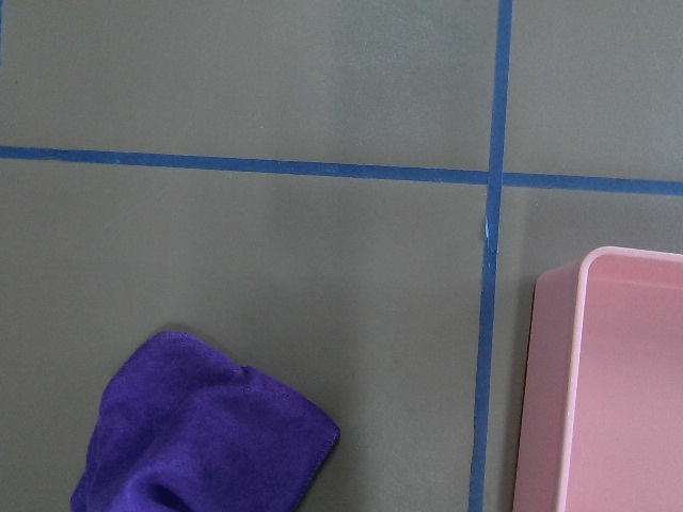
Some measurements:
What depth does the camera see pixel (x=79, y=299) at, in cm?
Looks like 38.4 centimetres.
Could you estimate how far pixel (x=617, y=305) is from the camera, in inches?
That's 13.8 inches.
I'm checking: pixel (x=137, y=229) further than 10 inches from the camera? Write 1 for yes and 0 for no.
1
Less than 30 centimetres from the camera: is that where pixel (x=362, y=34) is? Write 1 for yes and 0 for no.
0
